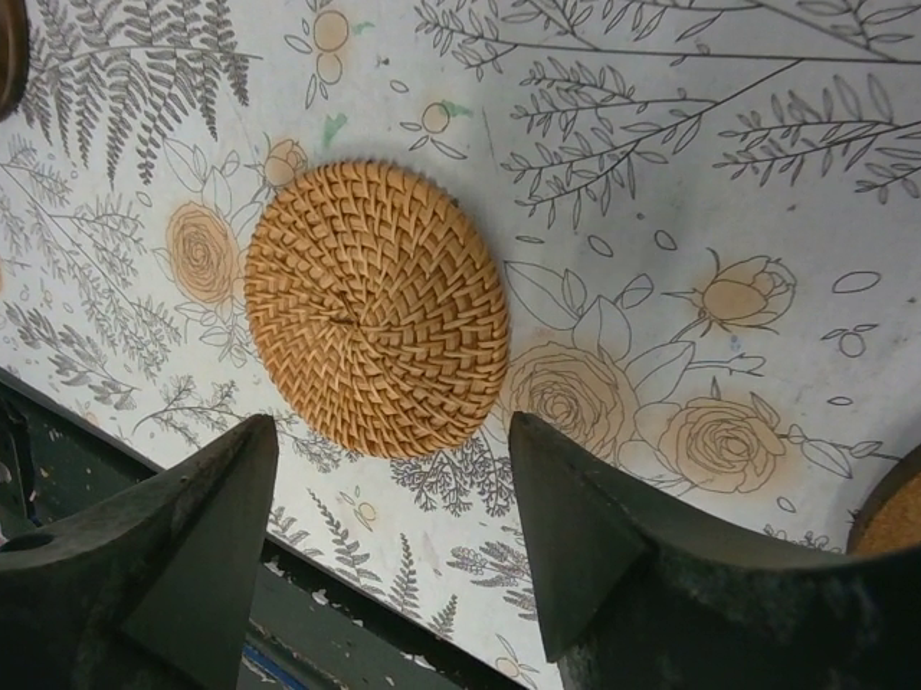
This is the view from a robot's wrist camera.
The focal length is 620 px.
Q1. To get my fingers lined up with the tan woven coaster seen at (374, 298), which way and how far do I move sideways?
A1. Left by 6 mm.

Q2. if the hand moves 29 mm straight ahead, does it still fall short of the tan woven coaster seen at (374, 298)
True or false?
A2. True.

